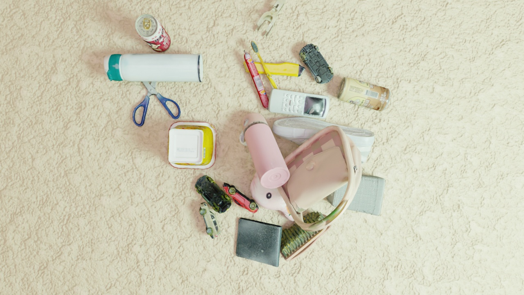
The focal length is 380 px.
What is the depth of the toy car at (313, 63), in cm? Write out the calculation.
Edge pixels: (304, 46), (328, 82)
Physical size ≈ 10.6 cm
Size in the image = √((328 − 304)² + (82 − 46)²) = 43 px
Distance from the camera = focal length × physical size ÷ size in the image = 380 × 10.6 ÷ 43 = 93.7 cm
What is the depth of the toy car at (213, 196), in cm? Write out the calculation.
Edge pixels: (198, 179), (227, 209)
Physical size ≈ 10.4 cm
Size in the image = √((227 − 198)² + (209 − 179)²) = 42 px
Distance from the camera = focal length × physical size ÷ size in the image = 380 × 10.4 ÷ 42 = 94.1 cm
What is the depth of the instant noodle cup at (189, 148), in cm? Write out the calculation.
Edge pixels: (168, 145), (215, 145)
Physical size ≈ 11.0 cm
Size in the image = 215 − 168 = 47 px
Distance from the camera = focal length × physical size ÷ size in the image = 380 × 11.0 ÷ 47 = 88.9 cm
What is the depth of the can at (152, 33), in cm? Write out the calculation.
Edge pixels: (138, 17), (168, 47)
Physical size ≈ 9.8 cm
Size in the image = √((168 − 138)² + (47 − 17)²) = 42 px
Distance from the camera = focal length × physical size ÷ size in the image = 380 × 9.8 ÷ 42 = 88.7 cm
